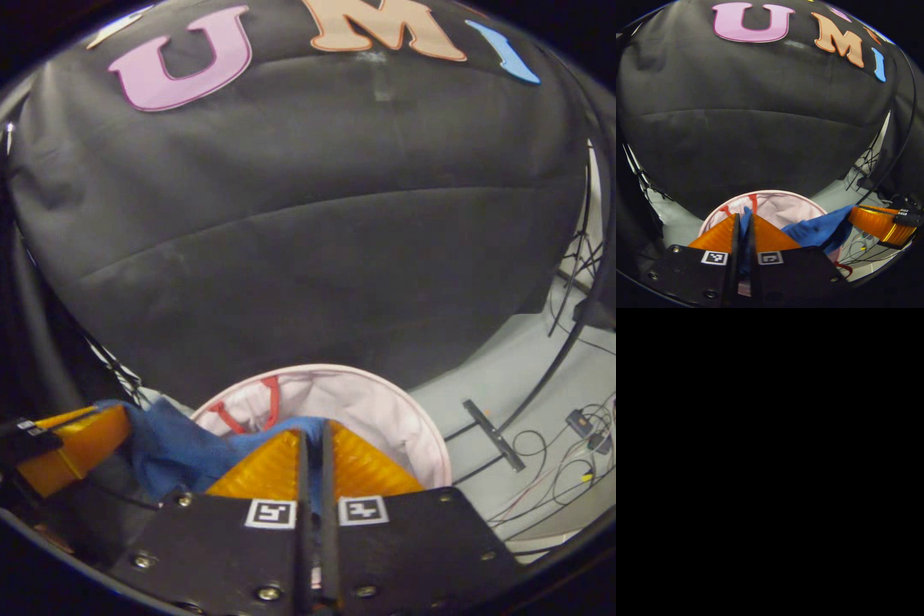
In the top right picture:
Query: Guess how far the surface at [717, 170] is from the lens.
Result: Somewhere near 0.528 m.
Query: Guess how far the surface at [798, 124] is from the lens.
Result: Somewhere near 0.525 m.
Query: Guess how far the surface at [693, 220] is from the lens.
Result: Somewhere near 0.708 m.
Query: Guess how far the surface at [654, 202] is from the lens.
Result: Somewhere near 0.703 m.
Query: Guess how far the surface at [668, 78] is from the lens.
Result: Somewhere near 0.280 m.
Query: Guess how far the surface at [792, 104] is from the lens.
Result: Somewhere near 0.474 m.
